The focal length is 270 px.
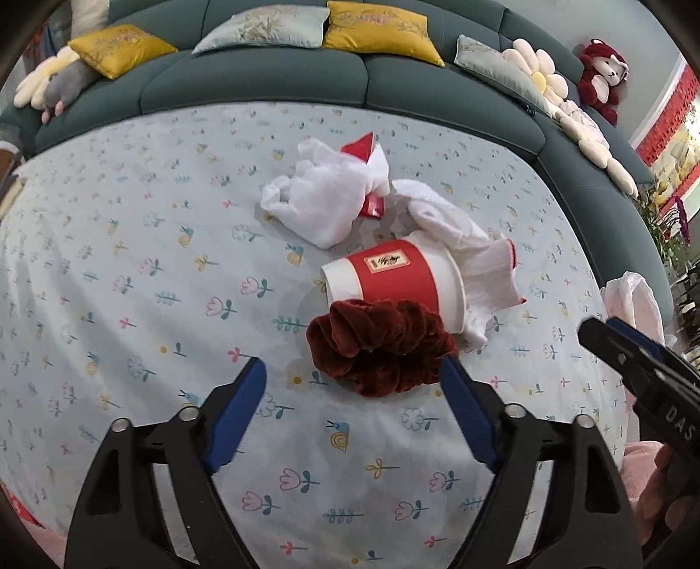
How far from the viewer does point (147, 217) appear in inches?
7.69

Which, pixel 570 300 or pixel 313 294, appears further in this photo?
pixel 570 300

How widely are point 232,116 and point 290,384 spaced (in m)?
0.34

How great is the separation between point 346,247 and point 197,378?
15.0cm

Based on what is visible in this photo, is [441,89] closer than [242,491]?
No

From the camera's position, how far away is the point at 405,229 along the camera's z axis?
0.24 metres

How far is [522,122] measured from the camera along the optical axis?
0.69m

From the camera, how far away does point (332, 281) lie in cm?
16.2

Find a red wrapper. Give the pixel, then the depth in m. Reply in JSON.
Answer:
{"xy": [361, 147], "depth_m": 0.239}

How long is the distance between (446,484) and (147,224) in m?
0.32

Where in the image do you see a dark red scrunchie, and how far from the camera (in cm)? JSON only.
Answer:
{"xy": [381, 346], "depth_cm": 14.0}

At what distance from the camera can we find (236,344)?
0.538 ft

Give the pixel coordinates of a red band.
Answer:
[394, 280]

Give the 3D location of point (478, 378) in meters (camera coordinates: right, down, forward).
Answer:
(0.098, 0.072, 0.183)

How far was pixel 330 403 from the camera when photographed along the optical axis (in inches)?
6.20

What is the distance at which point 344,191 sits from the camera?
0.19 metres

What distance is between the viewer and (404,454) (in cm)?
14.8

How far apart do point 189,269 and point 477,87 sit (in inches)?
39.67

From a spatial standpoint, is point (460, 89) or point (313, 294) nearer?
point (313, 294)

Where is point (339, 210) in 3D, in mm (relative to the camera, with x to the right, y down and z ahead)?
(-8, -55, 195)
